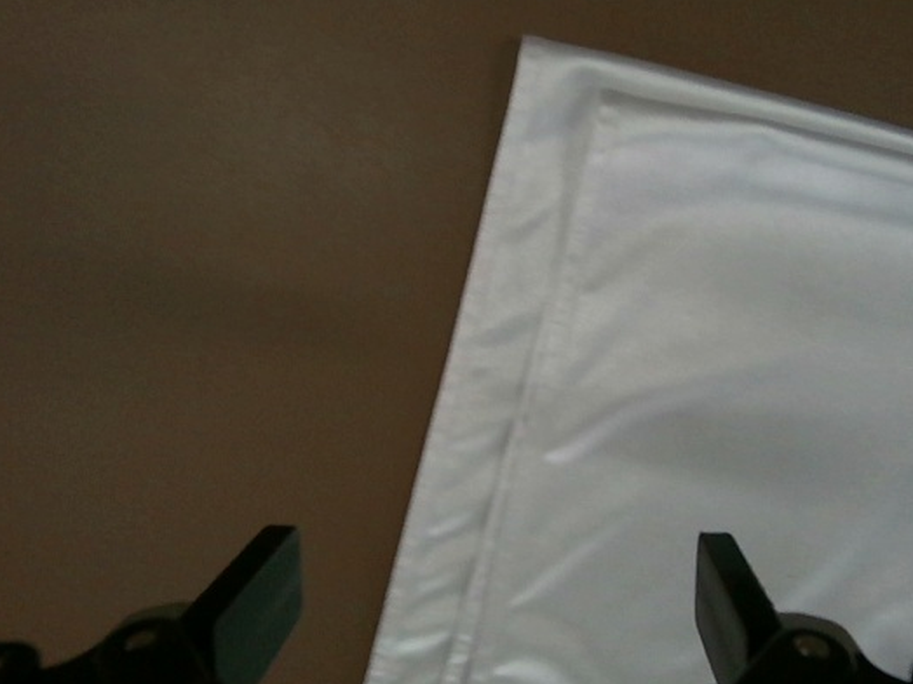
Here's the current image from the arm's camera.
end effector to the cloth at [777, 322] axial: 189 mm.
the cloth left/right of gripper: Right.
